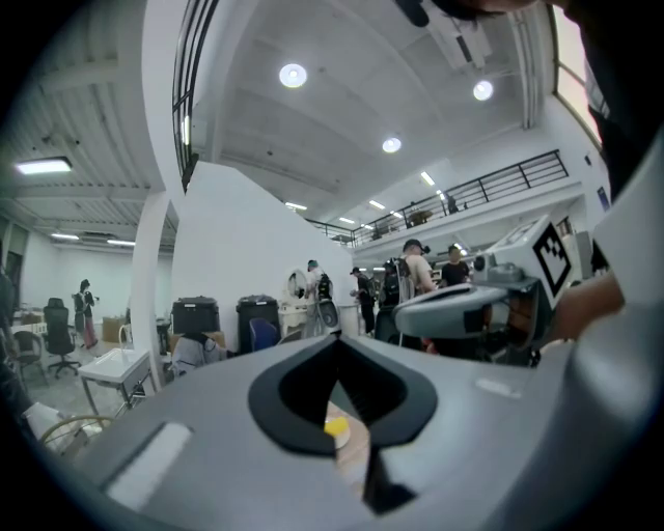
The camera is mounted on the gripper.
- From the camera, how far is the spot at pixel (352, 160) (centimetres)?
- About 561.4 centimetres.
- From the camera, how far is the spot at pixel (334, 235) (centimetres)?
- About 682.1 centimetres.
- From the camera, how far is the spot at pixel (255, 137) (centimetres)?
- About 430.1 centimetres.
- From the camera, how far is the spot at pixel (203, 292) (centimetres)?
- About 211.2 centimetres.
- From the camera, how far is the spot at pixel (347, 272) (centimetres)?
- About 425.0 centimetres.
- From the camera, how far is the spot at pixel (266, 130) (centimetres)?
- About 410.7 centimetres.
